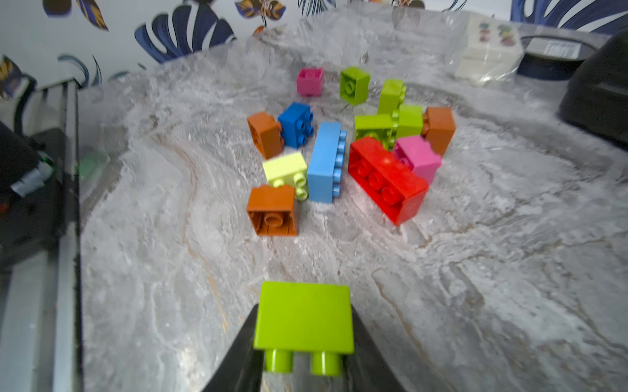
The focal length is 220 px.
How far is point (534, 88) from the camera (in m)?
0.26
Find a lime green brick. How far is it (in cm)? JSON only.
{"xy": [304, 312], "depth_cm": 7.3}
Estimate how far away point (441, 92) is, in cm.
27.3
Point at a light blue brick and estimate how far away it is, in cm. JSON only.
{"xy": [328, 154], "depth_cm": 16.9}
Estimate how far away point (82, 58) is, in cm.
39.6
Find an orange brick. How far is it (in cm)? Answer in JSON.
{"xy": [439, 125], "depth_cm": 18.1}
